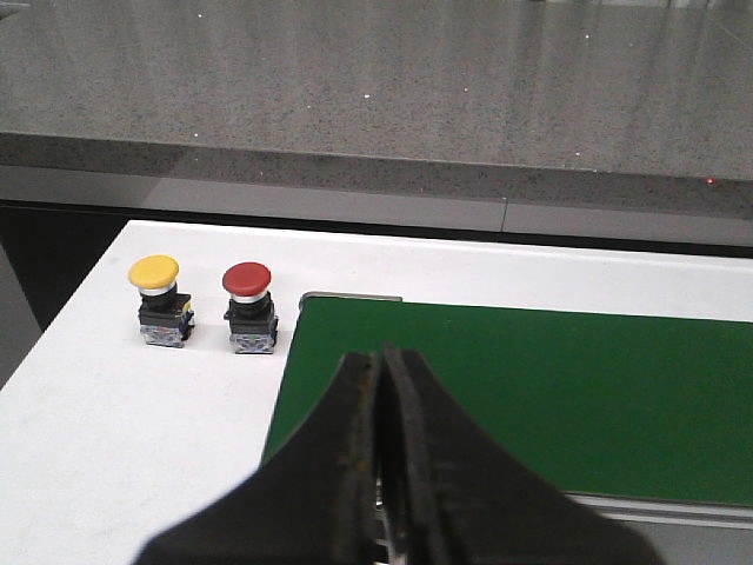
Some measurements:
the red button at column 247, row 279 depth from viewpoint (mm): 460
breadth of the yellow button at column 155, row 271 (mm): 37
range to the yellow button at column 155, row 271 (mm): 465
